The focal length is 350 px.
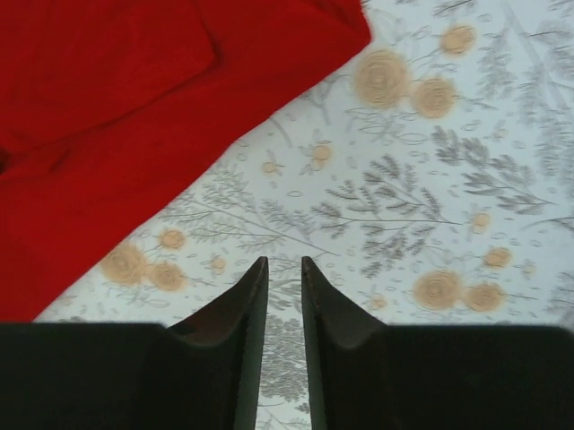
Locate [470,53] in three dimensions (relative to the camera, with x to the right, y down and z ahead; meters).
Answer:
(0.126, -0.114, 0.239)

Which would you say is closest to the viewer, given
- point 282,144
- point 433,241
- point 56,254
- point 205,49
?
point 205,49

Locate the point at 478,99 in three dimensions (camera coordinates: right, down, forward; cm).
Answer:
(13.6, -8.5, 24.9)

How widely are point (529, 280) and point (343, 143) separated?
0.20 metres

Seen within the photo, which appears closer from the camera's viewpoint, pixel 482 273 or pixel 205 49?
pixel 205 49

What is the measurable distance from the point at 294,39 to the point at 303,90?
3.3 cm

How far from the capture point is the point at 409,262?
0.976ft

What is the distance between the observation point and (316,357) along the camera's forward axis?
0.09m

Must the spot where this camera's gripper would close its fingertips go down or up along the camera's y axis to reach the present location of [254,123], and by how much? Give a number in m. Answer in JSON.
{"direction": "up", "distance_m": 0.089}

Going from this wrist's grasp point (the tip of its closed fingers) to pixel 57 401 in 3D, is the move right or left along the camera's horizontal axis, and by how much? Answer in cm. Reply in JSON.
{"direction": "left", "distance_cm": 1.8}

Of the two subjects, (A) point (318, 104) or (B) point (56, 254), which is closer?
(A) point (318, 104)

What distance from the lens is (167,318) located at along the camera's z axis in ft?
1.10

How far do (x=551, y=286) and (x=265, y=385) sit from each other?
0.910 ft

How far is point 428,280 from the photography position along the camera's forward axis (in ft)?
0.99

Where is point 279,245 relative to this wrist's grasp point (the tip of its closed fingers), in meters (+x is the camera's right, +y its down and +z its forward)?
(-0.005, 0.003, 0.150)

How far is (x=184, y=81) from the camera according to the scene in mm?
248

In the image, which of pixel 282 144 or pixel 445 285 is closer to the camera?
pixel 282 144

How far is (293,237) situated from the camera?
296 mm

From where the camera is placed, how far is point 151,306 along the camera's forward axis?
13.01 inches

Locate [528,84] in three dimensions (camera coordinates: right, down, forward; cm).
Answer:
(16.9, -9.4, 24.3)

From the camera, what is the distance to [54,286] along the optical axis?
1.066 feet

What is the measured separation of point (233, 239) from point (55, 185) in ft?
0.50

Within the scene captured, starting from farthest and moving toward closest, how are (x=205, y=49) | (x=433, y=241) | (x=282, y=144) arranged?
1. (x=433, y=241)
2. (x=282, y=144)
3. (x=205, y=49)

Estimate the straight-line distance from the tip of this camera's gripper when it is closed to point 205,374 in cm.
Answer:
10.1

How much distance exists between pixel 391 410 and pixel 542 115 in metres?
0.29

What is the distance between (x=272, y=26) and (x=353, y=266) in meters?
0.19

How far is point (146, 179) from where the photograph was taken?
281mm
